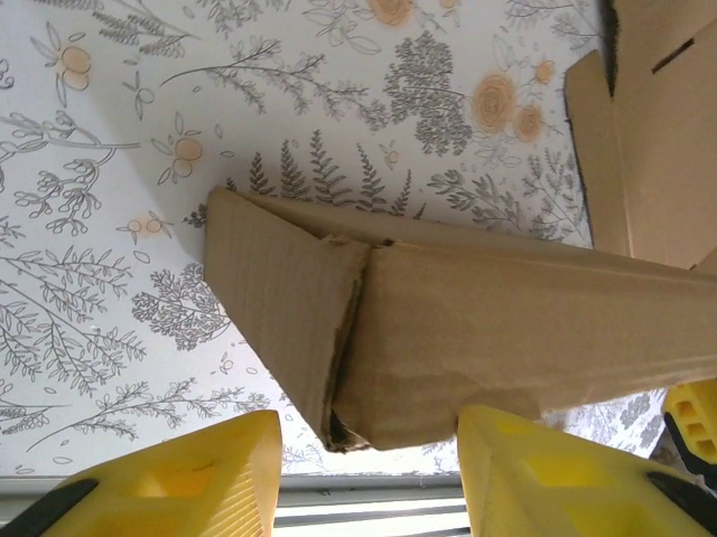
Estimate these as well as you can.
Projected onto the approach axis, the distance from the fingertips to the cardboard near column 389, row 323 comes to 19 mm.
In the wrist camera view, aligning the jaws with the cardboard near column 389, row 323 takes a move of 5 mm to the right and 14 mm up.
Compared with the jaws, the fern-print cloth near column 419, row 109 is off to the right.
